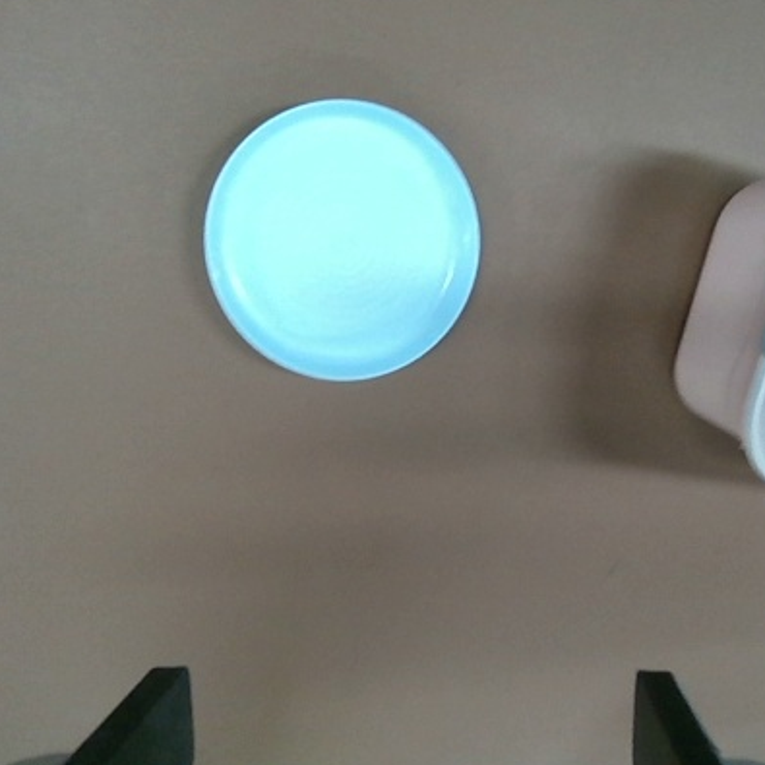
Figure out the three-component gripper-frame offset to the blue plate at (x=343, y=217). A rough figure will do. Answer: Left 0.07 m; up 0.18 m; forward 0.37 m
